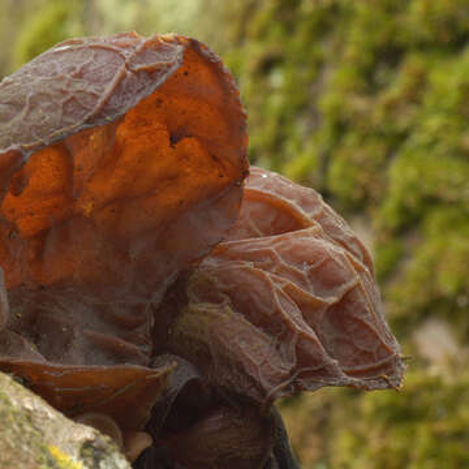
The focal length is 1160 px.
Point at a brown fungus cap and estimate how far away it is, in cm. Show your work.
Location: (87, 209)
Edge pixels: (29, 381), (154, 37)
Apparent size = sqrt((154 - 29)^2 + (381 - 37)^2) = 366 px
Actual size ≈ 5.0 cm
Distance = focal length * actual size / apparent size = 1160 * 5.0 / 366 = 15.8 cm
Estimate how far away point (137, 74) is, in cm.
15.1
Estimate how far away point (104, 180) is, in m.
0.164
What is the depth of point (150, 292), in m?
0.169
